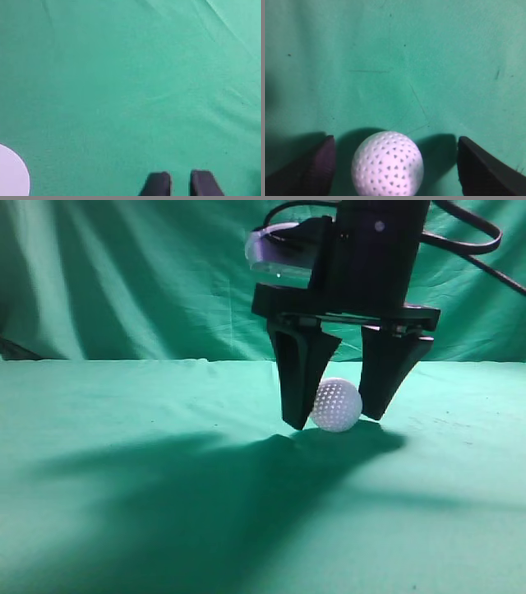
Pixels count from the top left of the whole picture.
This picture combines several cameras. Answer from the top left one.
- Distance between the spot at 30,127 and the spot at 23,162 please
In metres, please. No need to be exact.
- 0.04 metres
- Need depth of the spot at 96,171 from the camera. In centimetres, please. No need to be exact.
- 42 centimetres
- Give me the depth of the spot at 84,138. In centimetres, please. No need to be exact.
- 44 centimetres
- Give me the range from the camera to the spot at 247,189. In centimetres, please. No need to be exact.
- 39 centimetres
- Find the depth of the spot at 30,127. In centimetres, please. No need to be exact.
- 46 centimetres
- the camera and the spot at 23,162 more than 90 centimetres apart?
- No
